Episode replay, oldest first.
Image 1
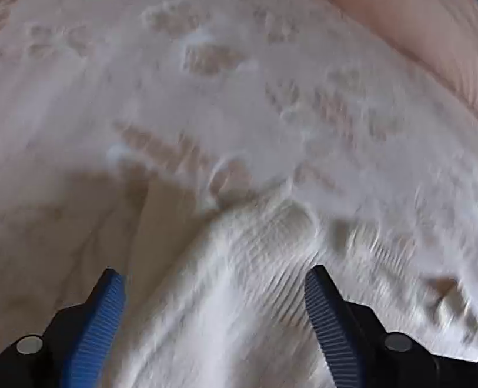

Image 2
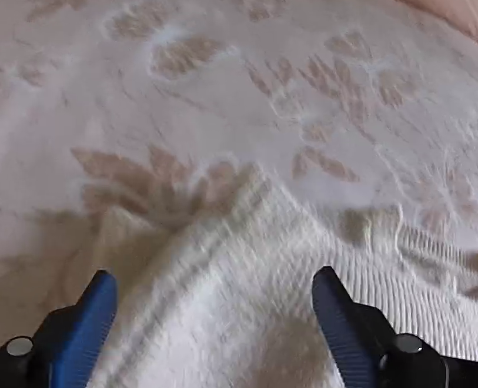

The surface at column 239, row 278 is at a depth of 18.0 centimeters.
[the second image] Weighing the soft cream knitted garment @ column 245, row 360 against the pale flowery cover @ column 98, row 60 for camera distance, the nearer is the soft cream knitted garment.
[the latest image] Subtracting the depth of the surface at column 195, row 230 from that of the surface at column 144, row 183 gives 4.2 centimeters.
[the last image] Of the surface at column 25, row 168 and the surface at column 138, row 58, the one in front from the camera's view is the surface at column 25, row 168.
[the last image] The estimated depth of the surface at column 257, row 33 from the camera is 36.6 centimeters.
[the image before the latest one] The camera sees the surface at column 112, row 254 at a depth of 19.9 centimeters.
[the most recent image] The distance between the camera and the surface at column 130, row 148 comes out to 23.3 centimeters.
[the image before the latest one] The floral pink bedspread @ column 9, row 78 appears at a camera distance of 21.3 centimeters.
